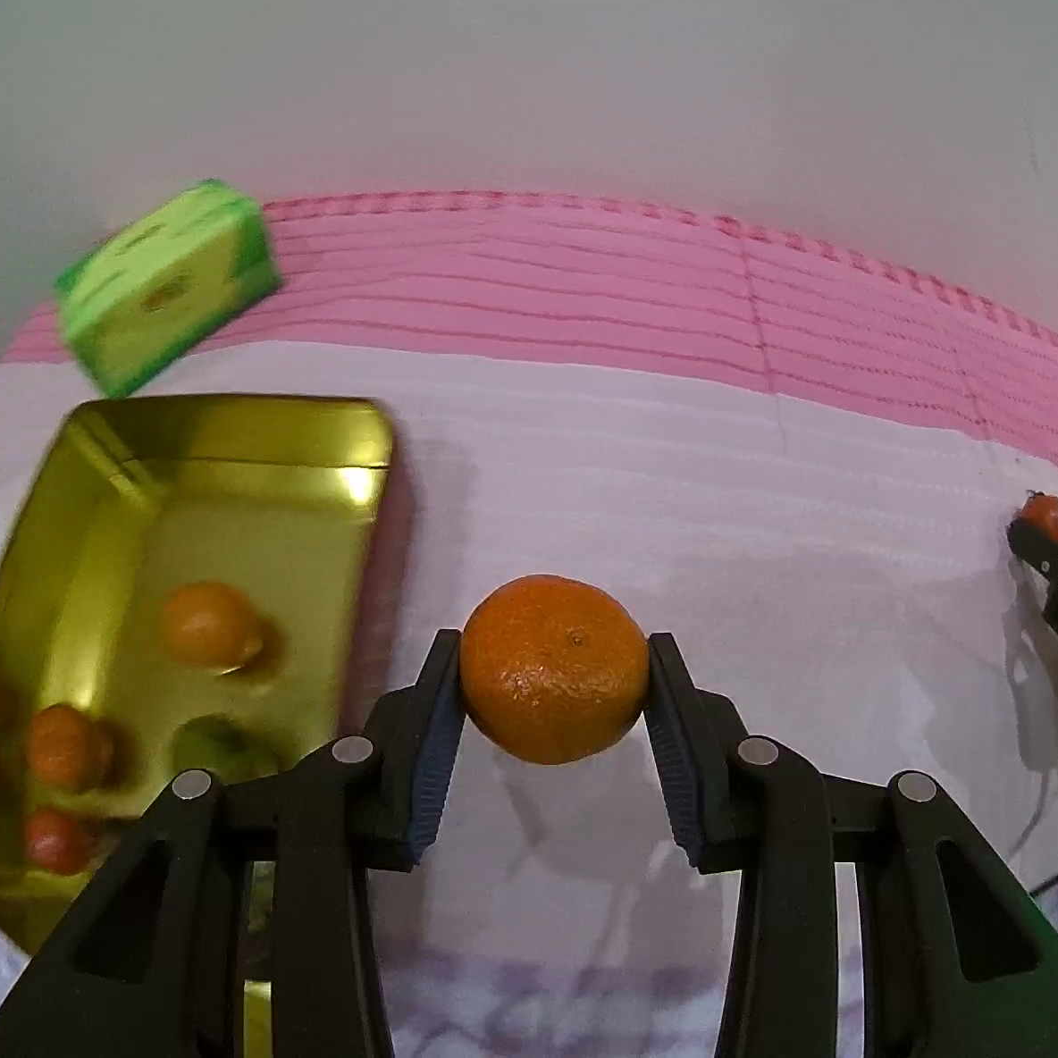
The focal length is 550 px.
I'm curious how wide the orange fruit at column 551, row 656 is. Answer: 36 mm
